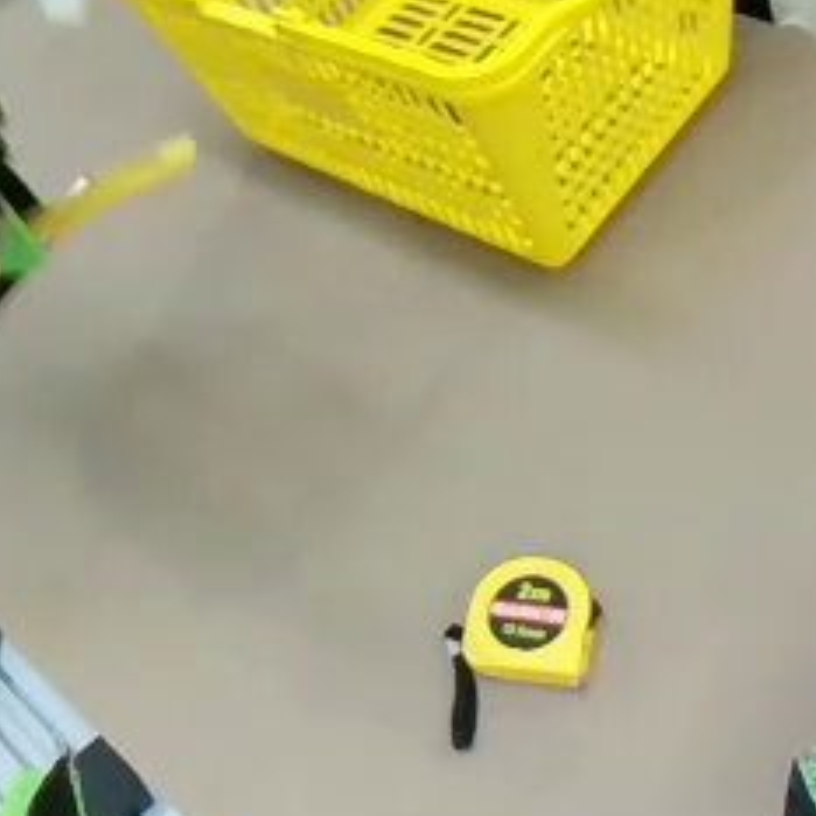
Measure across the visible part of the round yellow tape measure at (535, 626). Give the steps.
Actual size ~ 7.4 cm
Edge pixels: (456, 671), (591, 595)
Size in the image = sqrt((591 - 456)**2 + (671 - 595)**2) = 155 px
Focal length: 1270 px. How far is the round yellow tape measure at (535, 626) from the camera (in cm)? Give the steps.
Depth = focal length * actual size / size in the image = 1270 * 7.4 / 155 = 60.6 cm
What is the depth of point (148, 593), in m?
0.686
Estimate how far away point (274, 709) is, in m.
0.622
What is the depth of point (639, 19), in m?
0.624
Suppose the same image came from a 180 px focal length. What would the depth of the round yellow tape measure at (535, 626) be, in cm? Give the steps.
Depth = focal length * actual size / size in the image = 180 * 7.4 / 155 = 8.6 cm
